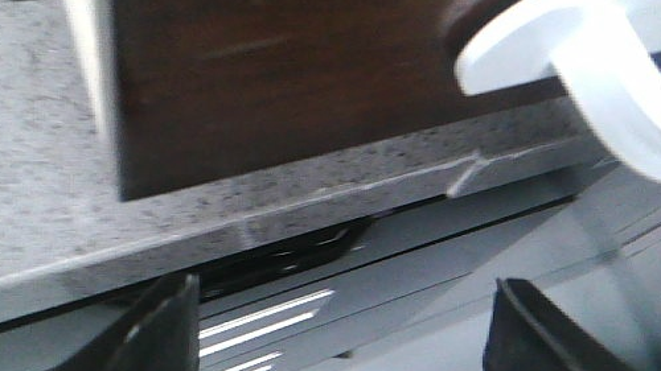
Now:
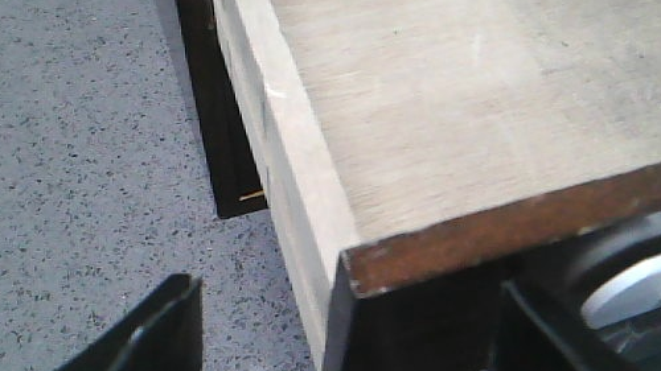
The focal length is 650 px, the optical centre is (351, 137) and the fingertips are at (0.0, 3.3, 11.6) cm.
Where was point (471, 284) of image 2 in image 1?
out of view
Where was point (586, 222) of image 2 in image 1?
out of view
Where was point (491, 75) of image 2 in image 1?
out of view
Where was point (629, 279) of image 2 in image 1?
[524, 16]
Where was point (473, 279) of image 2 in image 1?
out of view
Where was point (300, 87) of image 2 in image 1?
out of view
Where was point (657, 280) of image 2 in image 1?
[552, 27]
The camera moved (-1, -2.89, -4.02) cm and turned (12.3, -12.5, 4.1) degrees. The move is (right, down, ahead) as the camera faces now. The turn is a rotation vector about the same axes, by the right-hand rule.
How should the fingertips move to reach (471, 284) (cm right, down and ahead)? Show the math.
In image 1: out of view, so can't triangulate
Depth ≈ 11.5 cm
Right of the camera = (x - centre x) * depth / focal length = (471 - 351) * 11.5 / 650 = 2.1 cm
Down from the camera = (y - centre y) * depth / focal length = (284 - 137) * 11.5 / 650 = 2.6 cm
From the fingertips = (right, down, depth) - fingertips = (2.1, 2.6, 11.5) - (0.0, 3.3, 11.6) = (2.1, -0.7, -0.1) cm
Would the fingertips close on that exact spot? maybe
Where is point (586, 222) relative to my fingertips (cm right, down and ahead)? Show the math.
In image 1: out of view, so can't triangulate
Depth ≈ 11.5 cm
Right of the camera = (x - centre x) * depth / focal length = (586 - 351) * 11.5 / 650 = 4.2 cm
Down from the camera = (y - centre y) * depth / focal length = (222 - 137) * 11.5 / 650 = 1.5 cm
From the fingertips = (right, down, depth) - fingertips = (4.2, 1.5, 11.5) - (0.0, 3.3, 11.6) = (4.2, -1.8, -0.1) cm
Would the fingertips close on that exact spot? no
